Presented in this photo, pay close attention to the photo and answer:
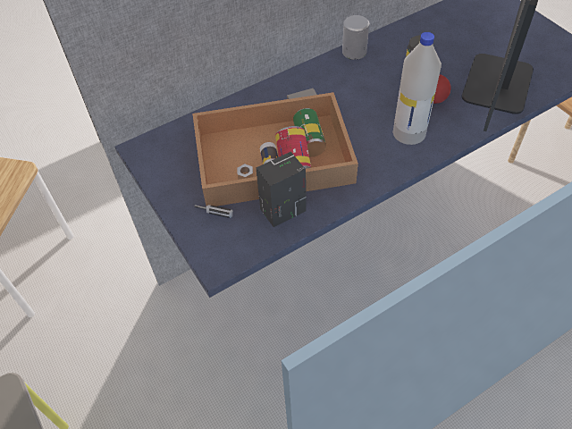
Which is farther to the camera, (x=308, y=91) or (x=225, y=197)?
(x=308, y=91)

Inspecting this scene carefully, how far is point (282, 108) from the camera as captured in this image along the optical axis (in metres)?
1.61

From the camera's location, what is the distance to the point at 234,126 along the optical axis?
1.63m

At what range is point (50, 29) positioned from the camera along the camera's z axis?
3.50m

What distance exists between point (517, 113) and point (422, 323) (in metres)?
0.80

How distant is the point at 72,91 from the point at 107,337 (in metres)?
1.48

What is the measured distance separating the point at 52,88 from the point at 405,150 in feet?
7.54

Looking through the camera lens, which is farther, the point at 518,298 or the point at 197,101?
the point at 197,101

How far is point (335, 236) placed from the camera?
2.56 m

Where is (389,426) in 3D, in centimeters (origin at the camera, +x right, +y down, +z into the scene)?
(28.0, 57.5, 162.8)

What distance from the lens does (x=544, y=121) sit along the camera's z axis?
2933mm

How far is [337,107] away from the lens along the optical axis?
1.57 metres

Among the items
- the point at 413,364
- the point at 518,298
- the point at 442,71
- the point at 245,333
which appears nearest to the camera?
the point at 413,364

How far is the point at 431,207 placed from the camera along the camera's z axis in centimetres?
264.0

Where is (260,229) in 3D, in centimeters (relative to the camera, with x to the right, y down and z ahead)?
(-6.1, 3.5, 144.1)

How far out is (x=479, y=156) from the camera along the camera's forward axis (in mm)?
2809

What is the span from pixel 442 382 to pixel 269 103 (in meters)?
0.89
